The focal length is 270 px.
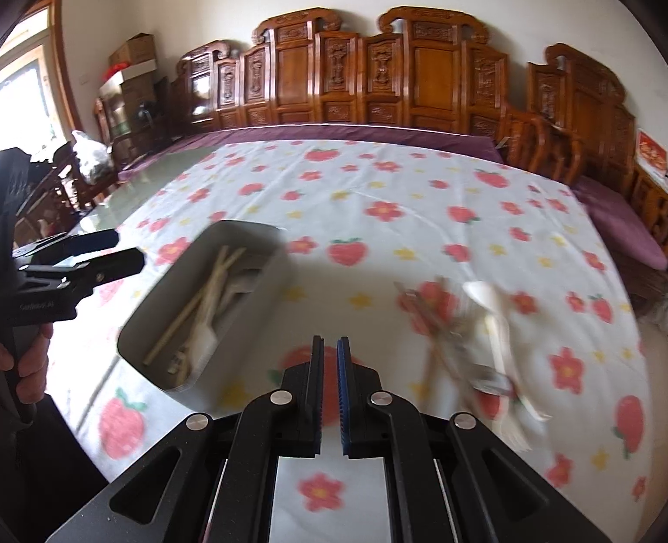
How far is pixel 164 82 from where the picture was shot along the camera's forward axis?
4.425 feet

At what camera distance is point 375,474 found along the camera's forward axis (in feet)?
0.530

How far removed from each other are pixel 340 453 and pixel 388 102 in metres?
1.318

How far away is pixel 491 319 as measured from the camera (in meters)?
0.244

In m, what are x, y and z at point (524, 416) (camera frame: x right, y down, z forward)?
(0.175, 0.130, 0.171)

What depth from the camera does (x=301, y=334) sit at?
0.259 metres

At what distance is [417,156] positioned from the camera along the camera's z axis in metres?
0.554

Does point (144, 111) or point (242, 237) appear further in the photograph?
point (144, 111)

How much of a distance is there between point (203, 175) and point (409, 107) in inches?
38.07

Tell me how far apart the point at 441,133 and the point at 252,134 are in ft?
2.981

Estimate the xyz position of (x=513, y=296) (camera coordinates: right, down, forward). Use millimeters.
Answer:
(213, 28, 266)

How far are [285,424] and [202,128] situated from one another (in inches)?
76.07

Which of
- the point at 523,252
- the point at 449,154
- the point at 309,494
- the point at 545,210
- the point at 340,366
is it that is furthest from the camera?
the point at 449,154

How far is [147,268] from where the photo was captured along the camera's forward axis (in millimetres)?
357

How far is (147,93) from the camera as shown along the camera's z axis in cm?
127.9

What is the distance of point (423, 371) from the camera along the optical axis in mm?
221

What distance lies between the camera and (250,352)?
247 mm

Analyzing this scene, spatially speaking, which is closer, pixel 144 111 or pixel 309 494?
pixel 309 494

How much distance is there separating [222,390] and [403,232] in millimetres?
293

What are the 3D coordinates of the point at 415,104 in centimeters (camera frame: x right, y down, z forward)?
(37.5, -77.1, 102.6)

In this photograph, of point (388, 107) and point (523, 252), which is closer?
point (523, 252)

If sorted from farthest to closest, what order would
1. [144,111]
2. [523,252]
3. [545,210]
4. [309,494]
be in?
[144,111] → [545,210] → [523,252] → [309,494]

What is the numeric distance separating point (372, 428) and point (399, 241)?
0.300 metres
